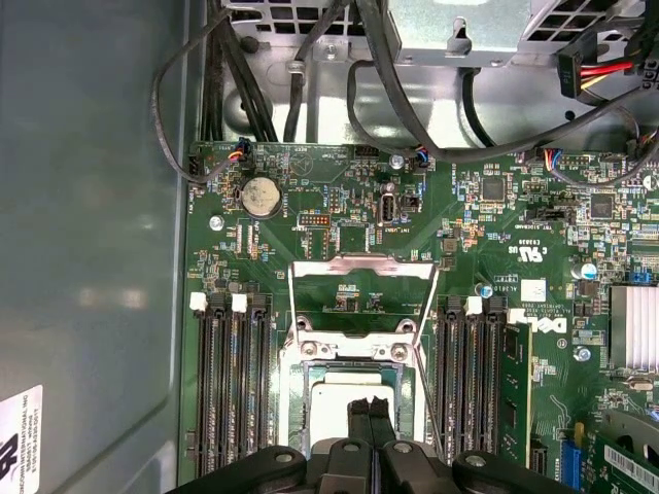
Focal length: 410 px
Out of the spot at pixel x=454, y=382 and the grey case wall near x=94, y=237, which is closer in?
The grey case wall near x=94, y=237.
